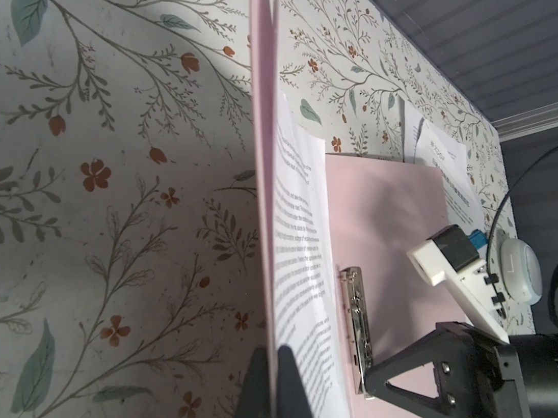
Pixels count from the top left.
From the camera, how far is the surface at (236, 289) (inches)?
Around 9.6 in.
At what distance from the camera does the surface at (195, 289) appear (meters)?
Around 0.222 m.
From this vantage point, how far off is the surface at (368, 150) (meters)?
Around 0.394 m.
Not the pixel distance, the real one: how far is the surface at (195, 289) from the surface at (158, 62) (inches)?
Around 5.7 in.
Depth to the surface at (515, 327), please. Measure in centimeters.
Around 62.6 cm.
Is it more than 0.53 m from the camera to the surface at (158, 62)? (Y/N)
N.
